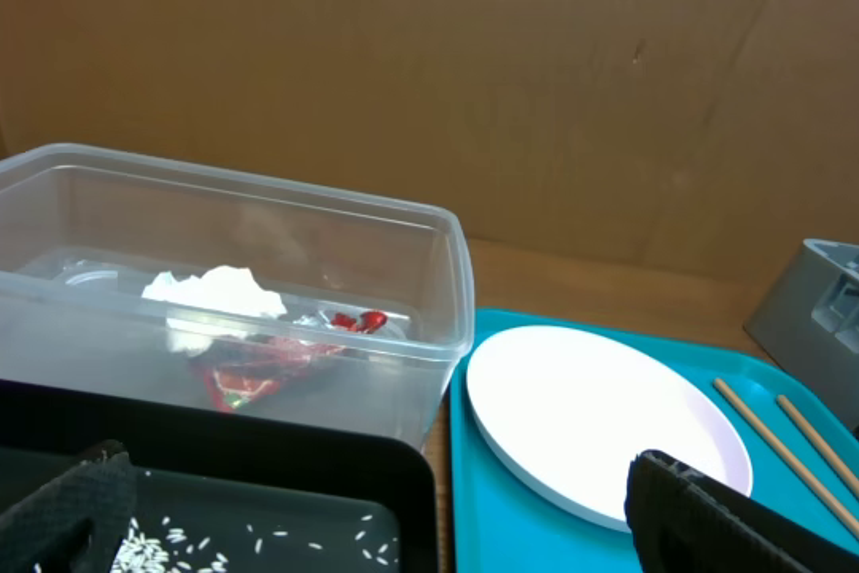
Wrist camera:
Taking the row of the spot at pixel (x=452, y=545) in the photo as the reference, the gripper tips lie above it.
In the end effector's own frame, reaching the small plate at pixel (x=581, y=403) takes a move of 14.4cm right, 16.9cm down and 23.0cm forward.
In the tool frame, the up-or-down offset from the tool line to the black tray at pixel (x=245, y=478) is 14.2cm down.
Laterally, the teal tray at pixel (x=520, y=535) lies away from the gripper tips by 7.5cm right.
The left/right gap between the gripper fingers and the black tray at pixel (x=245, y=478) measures 7.4cm left.
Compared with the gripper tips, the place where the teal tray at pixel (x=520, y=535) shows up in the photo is lower.
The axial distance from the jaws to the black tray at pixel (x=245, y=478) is 13.3cm.
